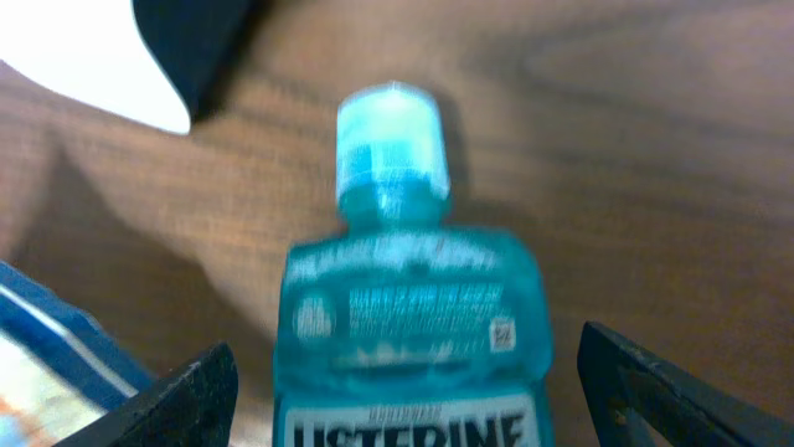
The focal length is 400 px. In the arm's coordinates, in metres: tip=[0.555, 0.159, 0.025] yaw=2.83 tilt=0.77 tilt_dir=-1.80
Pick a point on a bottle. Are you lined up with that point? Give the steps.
Bottle: pixel (412, 355)
Where the gripper would land if it went straight down: (392, 369)
Error right in the picture ≈ 0.005 m
Error up in the picture ≈ 0.003 m
Picture right, in the arm's axes = (cos(yaw), sin(yaw)) = (cos(2.83), sin(2.83)) = (-0.952, 0.307)
Picture up, in the arm's axes = (-sin(yaw), cos(yaw)) = (-0.307, -0.952)
Move = error right · picture right + error up · picture up = 0.005 · (-0.952, 0.307) + 0.003 · (-0.307, -0.952) = (-0.006, -0.001) m
Goal = tip + move = (0.555, 0.159) + (-0.006, -0.001) = (0.549, 0.158) m
Distance to move = √((-0.006)² + (-0.001)²) = 0.006 m
Lined up (within 0.02 m)? 0.006 < 0.02, so yes
